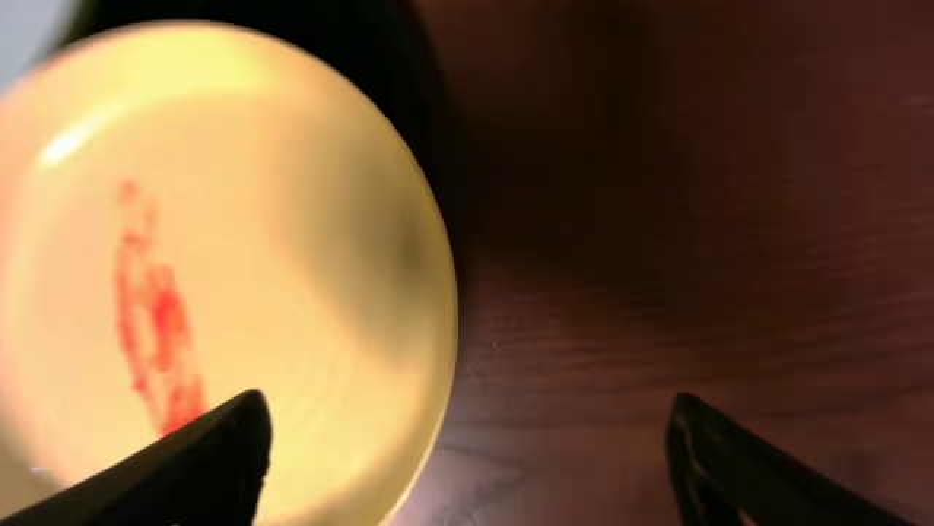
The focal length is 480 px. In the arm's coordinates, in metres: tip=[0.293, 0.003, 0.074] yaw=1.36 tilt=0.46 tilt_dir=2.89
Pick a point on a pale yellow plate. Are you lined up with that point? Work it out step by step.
Pale yellow plate: pixel (225, 254)
Going straight down, the gripper lands at: (459, 378)
Gap right in the picture ≈ -0.082 m
Gap up in the picture ≈ 0.039 m
Picture right, in the arm's axes = (cos(yaw), sin(yaw)) = (cos(1.36), sin(1.36)) = (0.209, 0.978)
Picture up, in the arm's axes = (-sin(yaw), cos(yaw)) = (-0.978, 0.209)
Move = gap right × picture right + gap up × picture up = -0.082 × (0.209, 0.978) + 0.039 × (-0.978, 0.209) = (-0.055, -0.072) m
Goal = tip + move = (0.293, 0.003) + (-0.055, -0.072) = (0.238, -0.069) m
Length of the move = √((-0.055)² + (-0.072)²) = 0.091 m
Lined up (within 0.02 m)? 0.091 ≥ 0.02, so no
